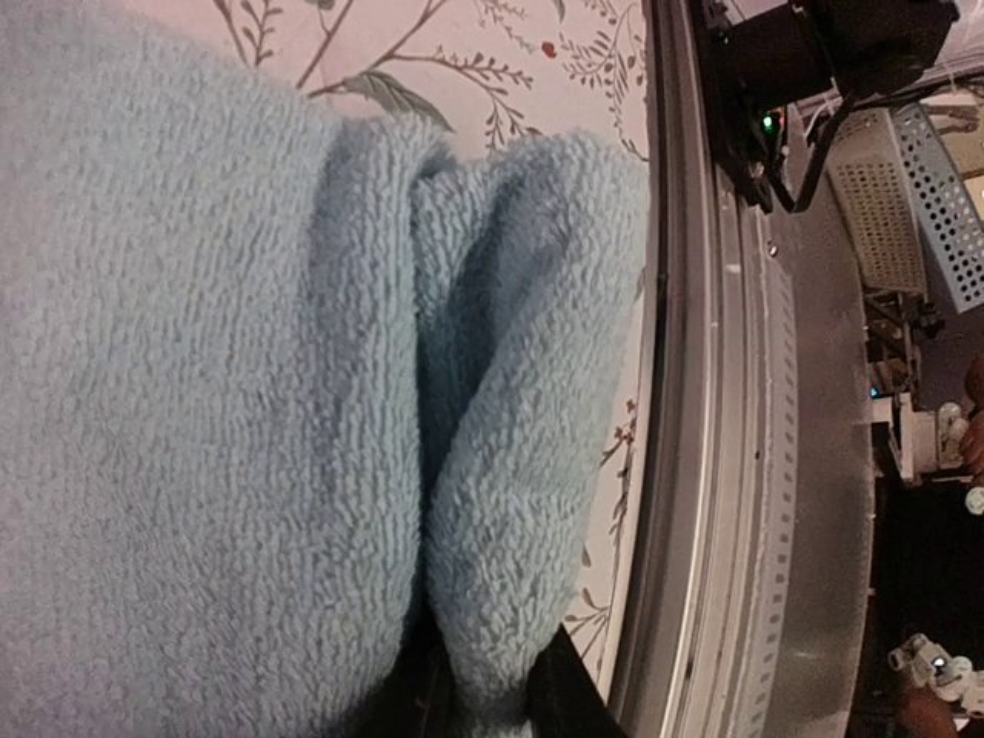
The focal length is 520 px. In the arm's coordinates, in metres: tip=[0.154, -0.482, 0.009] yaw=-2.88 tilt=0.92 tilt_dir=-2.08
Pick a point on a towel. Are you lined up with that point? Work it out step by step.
Towel: pixel (312, 346)
Going straight down, the gripper lands at: (470, 620)
Offset right in the picture ≈ -0.037 m
Offset up in the picture ≈ 0.050 m
Picture right, in the arm's axes = (cos(yaw), sin(yaw)) = (cos(-2.88), sin(-2.88)) = (-0.966, -0.259)
Picture up, in the arm's axes = (-sin(yaw), cos(yaw)) = (0.259, -0.966)
Move = offset right × picture right + offset up × picture up = -0.037 × (-0.966, -0.259) + 0.050 × (0.259, -0.966) = (0.049, -0.039) m
New position = tip + move = (0.154, -0.482) + (0.049, -0.039) = (0.203, -0.521) m
Length of the move = √(0.049² + (-0.039)²) = 0.063 m
Lined up (within 0.02 m)? 0.063 ≥ 0.02, so no
